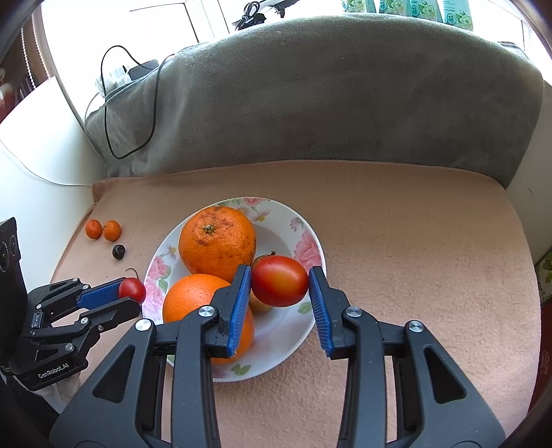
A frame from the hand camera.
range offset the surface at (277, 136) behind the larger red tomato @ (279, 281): 12.8 cm
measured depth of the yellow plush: no yellow plush in view
